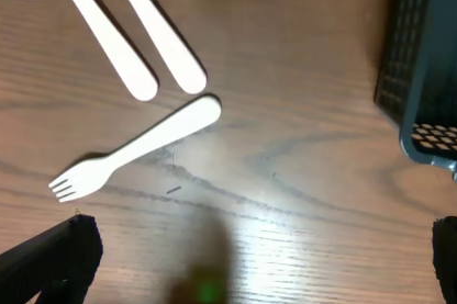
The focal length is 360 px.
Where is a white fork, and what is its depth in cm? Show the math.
Pixel: (84, 179)
Edges: (55, 194), (220, 105)
Apparent size = sqrt((220 - 55)^2 + (194 - 105)^2) = 187 px
True size ≈ 16.1 cm
Depth = focal length * true size / apparent size = 360 * 16.1 / 187 = 31.0 cm
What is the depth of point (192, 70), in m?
0.287
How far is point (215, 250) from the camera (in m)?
0.323
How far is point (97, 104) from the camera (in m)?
0.290
